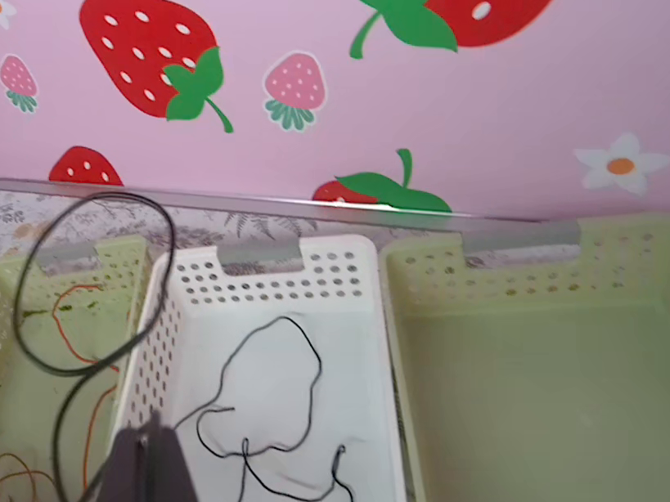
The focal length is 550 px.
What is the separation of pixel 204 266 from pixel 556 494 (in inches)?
11.94

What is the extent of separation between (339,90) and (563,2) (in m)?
0.194

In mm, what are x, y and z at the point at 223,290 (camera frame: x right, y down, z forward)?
(-112, 38, 568)

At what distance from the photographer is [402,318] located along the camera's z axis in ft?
1.805

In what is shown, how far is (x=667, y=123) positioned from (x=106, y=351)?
1.762 ft

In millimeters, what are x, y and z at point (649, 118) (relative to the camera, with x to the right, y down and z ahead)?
(240, -107, 543)

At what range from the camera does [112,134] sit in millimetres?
701

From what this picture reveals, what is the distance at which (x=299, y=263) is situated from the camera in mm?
545

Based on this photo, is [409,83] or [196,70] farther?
[196,70]

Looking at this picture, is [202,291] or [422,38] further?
[202,291]

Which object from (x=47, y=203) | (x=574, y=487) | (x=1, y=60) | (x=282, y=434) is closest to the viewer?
(x=574, y=487)

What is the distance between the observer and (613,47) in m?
0.502

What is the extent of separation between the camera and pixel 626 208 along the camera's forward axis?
614 millimetres

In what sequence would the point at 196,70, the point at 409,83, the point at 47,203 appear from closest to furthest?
the point at 409,83, the point at 196,70, the point at 47,203

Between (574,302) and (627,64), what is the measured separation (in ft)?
0.601

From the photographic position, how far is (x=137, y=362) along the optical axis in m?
0.472

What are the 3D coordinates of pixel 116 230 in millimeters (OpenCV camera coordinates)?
(-285, -20, 698)

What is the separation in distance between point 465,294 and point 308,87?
23.1cm

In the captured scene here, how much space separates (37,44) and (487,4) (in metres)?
0.509

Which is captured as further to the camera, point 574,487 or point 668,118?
point 668,118

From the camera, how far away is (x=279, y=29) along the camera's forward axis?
1.764 feet

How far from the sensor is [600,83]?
1.727 ft

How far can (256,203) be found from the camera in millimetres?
709
